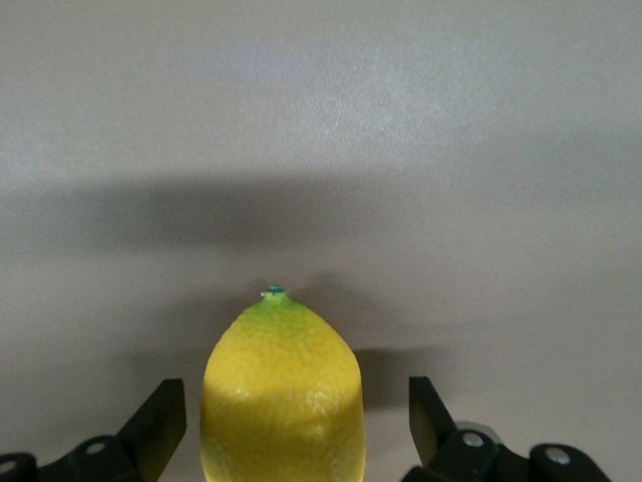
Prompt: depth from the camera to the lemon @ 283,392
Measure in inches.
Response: Roughly 5 in.

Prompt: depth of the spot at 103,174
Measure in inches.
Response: Roughly 6 in.

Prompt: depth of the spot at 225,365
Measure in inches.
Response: Roughly 5 in.

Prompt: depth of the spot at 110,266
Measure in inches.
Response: Roughly 6 in.

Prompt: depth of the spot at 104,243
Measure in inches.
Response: Roughly 6 in.

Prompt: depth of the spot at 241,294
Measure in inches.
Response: Roughly 6 in.

